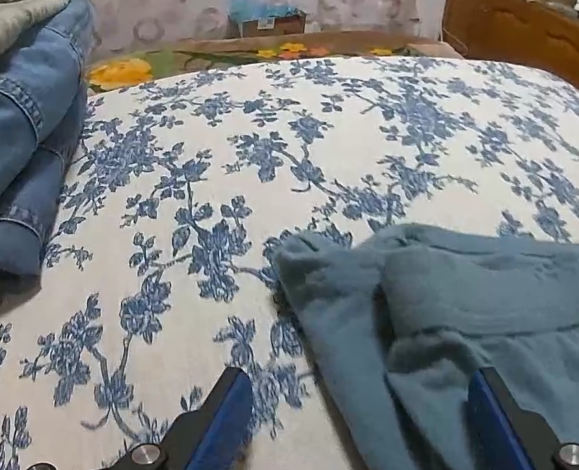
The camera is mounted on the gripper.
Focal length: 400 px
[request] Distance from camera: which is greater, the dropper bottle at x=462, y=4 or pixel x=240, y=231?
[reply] not in view
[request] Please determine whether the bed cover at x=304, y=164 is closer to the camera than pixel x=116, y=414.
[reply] no
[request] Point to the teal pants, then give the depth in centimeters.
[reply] x=533, y=333, 14 centimetres
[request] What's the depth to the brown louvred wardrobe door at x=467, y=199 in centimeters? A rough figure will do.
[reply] not in view
